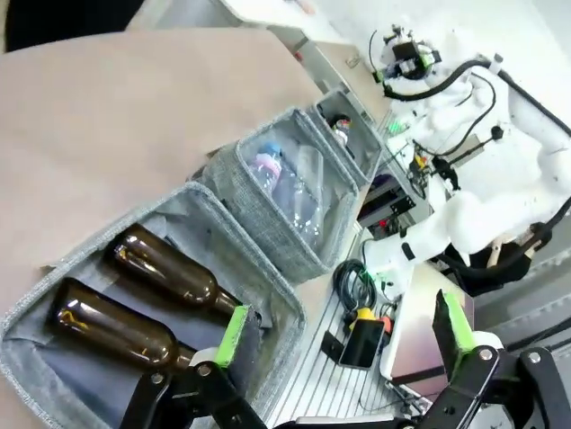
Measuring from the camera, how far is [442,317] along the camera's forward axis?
0.416ft

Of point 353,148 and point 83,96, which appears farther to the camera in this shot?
point 353,148

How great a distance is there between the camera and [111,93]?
1.326 feet

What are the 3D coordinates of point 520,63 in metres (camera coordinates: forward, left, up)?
(2.354, -2.295, 1.493)

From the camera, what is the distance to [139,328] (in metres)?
0.255

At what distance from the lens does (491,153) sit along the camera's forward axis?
270.2 cm

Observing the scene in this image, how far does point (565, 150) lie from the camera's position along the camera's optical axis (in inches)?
20.51

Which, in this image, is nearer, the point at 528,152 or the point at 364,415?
the point at 364,415

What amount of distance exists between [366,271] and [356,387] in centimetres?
34.5

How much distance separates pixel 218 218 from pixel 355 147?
66.2 cm

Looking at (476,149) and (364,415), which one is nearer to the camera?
(364,415)

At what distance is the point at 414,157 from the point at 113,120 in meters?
1.954

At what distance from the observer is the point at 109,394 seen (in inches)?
9.54

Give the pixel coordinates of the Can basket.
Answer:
[358, 152]

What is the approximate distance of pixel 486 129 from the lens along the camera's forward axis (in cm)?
210.9

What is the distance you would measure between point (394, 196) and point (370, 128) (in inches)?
53.65

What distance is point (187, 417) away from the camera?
0.316 ft

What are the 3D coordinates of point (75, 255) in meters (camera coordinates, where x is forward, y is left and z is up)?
(0.215, 0.163, -0.031)
